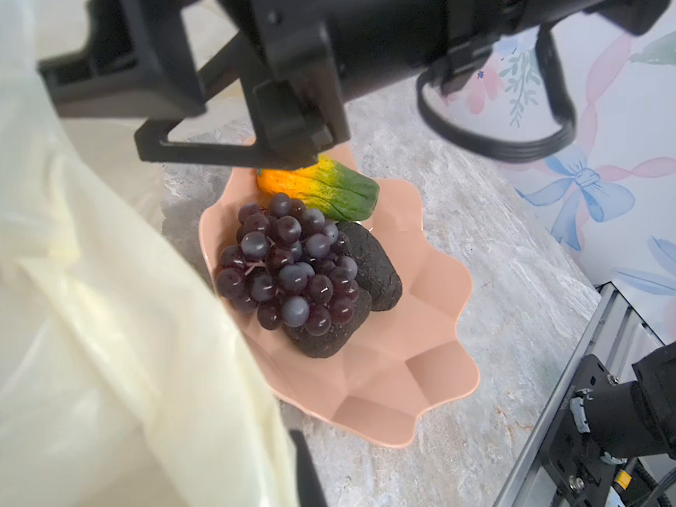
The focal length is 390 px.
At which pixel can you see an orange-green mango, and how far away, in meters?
(329,192), 0.332 meters

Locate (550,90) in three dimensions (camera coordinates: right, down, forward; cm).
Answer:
(7.2, -5.3, 14.0)

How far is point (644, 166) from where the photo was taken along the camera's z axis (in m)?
0.624

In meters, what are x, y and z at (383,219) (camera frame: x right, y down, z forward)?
(0.045, -0.034, 0.412)

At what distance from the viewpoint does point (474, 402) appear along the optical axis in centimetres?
40.9

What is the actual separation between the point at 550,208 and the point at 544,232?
7.4cm

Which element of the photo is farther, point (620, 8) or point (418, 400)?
point (418, 400)

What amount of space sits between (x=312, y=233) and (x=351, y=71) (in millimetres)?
182

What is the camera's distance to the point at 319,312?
9.83 inches

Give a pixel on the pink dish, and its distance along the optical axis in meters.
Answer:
(401, 381), 0.328 meters

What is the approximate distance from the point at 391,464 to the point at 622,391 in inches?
10.79

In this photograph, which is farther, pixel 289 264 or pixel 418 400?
pixel 418 400

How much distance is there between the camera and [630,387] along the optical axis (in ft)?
1.443

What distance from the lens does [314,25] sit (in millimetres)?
78

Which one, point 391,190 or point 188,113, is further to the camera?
point 391,190

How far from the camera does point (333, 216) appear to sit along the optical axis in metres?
0.345

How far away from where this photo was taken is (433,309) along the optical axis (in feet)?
1.265

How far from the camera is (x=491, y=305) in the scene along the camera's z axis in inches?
19.68

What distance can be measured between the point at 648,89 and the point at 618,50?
0.065 metres
